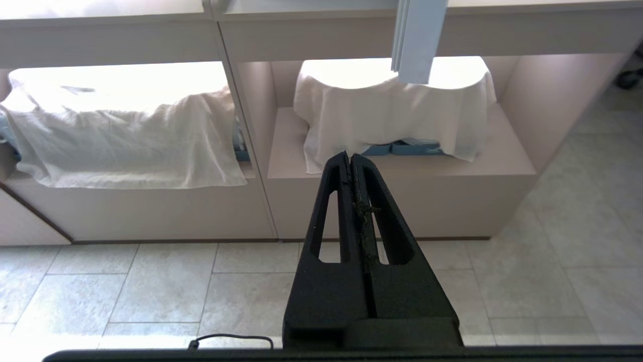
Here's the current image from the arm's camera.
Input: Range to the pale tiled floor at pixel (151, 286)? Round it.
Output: Approximately 122 centimetres
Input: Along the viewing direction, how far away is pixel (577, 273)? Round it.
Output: Approximately 120 centimetres
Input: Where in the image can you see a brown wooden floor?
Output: I can't tell, because I don't see any brown wooden floor.
